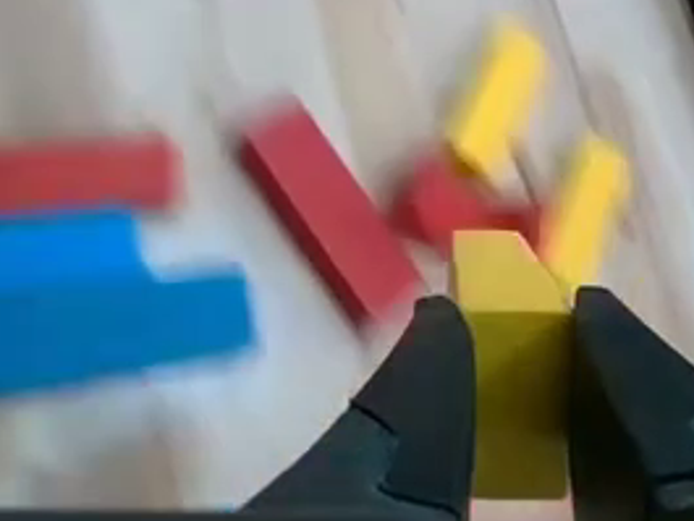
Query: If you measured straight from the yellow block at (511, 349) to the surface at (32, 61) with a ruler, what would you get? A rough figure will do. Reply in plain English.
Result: ~26 centimetres
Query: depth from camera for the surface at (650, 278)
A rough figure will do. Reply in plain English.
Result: Close to 39 centimetres.
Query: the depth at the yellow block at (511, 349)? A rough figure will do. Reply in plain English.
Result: 10 centimetres from the camera.
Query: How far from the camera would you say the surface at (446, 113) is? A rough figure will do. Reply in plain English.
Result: The camera is 37 centimetres from the surface at (446, 113).
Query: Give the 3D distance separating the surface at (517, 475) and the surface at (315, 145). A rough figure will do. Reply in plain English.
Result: Best guess: 24 centimetres.
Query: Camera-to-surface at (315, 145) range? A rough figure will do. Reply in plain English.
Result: Estimated at 33 centimetres.
